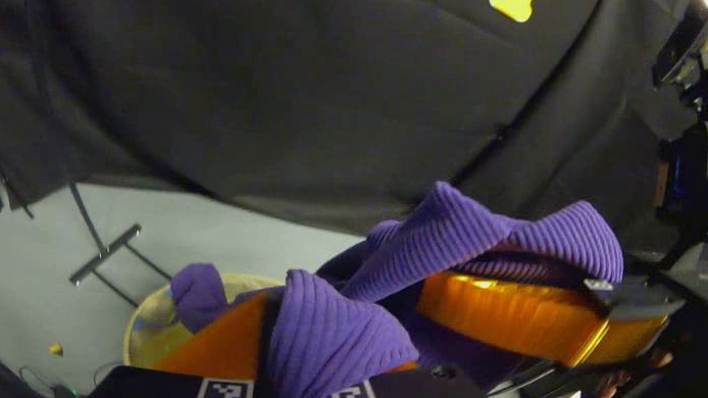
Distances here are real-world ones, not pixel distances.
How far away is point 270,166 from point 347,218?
0.380 m

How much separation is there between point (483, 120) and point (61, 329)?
57.48 inches

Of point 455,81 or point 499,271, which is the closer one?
point 499,271

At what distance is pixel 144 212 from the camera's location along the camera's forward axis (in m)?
0.932

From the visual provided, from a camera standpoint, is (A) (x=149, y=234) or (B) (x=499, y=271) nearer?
(B) (x=499, y=271)

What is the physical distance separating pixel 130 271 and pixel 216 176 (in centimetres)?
46.2

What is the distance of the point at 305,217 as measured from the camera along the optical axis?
116.7 centimetres

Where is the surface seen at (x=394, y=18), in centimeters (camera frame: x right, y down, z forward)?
(10.9, -43.6, 61.2)

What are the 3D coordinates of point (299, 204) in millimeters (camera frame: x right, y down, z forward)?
(-193, 25, 1155)

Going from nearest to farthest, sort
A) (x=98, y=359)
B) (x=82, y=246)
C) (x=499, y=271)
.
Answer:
(x=499, y=271) < (x=98, y=359) < (x=82, y=246)

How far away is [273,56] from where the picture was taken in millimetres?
662

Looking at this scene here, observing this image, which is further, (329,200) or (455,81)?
(329,200)

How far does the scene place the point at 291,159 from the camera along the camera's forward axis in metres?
0.966

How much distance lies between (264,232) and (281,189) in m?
0.179

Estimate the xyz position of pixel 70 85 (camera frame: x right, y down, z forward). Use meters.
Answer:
(-0.763, -0.322, 0.586)

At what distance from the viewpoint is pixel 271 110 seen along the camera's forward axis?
79.9 centimetres

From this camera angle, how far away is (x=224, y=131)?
2.757 ft

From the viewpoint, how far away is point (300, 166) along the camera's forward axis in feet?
3.276

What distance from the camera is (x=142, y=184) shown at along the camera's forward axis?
951 millimetres

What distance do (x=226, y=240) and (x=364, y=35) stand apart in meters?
0.817

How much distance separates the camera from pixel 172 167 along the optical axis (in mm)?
943

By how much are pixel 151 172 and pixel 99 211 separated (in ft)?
0.813

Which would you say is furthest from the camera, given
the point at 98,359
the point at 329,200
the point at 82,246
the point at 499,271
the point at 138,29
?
the point at 329,200
